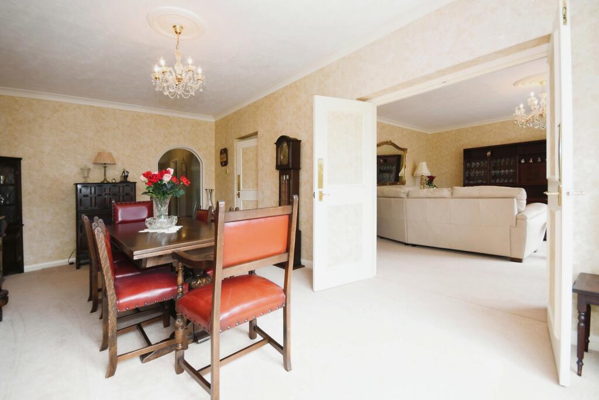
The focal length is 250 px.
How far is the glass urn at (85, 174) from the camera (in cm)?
387.0
